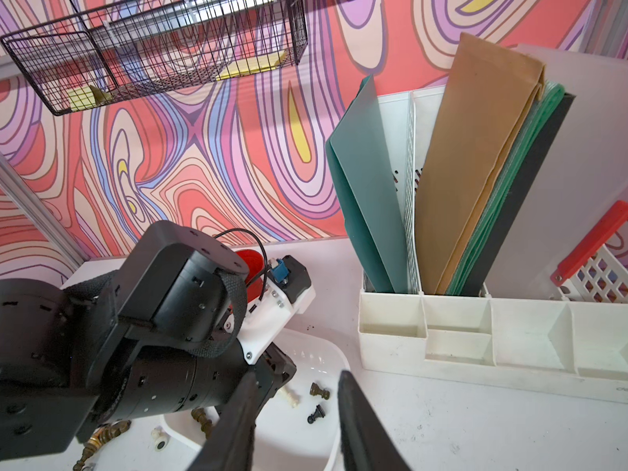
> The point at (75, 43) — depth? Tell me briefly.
That's 0.412 metres.
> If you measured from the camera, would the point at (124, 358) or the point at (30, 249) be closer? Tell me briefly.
It looks like the point at (124, 358) is nearer.
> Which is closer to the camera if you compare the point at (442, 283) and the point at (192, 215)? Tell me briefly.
The point at (442, 283) is closer to the camera.
